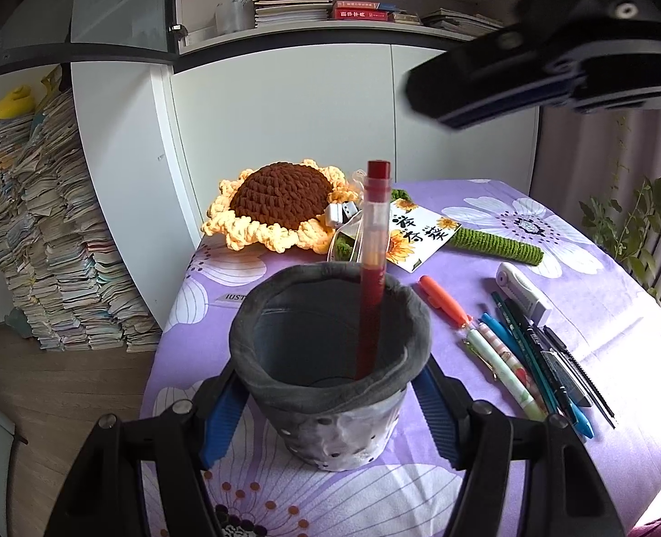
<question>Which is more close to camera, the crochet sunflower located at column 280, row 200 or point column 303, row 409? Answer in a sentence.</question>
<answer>That would be point column 303, row 409.</answer>
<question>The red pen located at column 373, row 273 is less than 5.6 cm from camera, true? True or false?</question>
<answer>False.</answer>
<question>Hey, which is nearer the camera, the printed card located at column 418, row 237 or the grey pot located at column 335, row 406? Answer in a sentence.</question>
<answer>The nearer one is the grey pot.</answer>
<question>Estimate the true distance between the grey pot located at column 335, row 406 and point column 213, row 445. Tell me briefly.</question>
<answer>roughly 3.9 cm</answer>
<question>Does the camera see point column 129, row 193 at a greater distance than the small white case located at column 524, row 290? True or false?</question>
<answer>True.</answer>
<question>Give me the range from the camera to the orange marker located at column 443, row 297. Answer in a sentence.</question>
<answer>The camera is 22.6 cm from the orange marker located at column 443, row 297.</answer>
